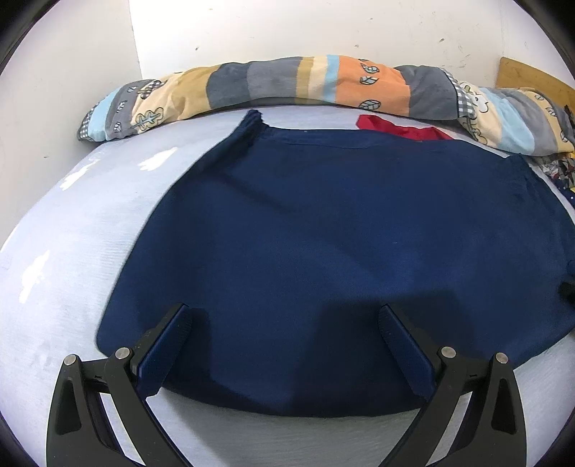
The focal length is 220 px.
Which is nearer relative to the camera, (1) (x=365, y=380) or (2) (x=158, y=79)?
(1) (x=365, y=380)

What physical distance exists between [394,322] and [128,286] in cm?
15.3

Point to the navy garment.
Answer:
(341, 234)

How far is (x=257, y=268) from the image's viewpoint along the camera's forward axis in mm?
130

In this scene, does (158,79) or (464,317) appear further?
(158,79)

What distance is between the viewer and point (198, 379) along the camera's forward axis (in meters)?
0.088

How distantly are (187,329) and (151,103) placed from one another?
2.221 feet

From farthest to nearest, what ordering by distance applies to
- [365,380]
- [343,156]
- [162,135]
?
[162,135], [343,156], [365,380]

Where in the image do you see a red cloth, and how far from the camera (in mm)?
[399,128], 306 mm

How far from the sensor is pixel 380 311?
0.335 feet

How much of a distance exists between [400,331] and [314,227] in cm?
8.8

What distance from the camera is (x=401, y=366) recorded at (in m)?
0.076

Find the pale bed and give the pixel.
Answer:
[79,234]

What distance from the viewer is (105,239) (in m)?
0.190

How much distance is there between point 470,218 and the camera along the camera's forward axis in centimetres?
13.6

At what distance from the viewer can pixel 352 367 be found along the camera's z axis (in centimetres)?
9.0

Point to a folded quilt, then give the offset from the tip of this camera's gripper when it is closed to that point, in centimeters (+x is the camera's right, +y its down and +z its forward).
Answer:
[288,86], offset (0.6, -38.8, 29.2)

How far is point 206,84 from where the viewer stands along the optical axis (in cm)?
44.2

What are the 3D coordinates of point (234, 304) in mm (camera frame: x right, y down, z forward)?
(-28, 35, 116)

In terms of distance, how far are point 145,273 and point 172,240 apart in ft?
0.102

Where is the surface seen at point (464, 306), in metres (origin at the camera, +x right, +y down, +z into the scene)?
(0.108, 0.040, 0.098)
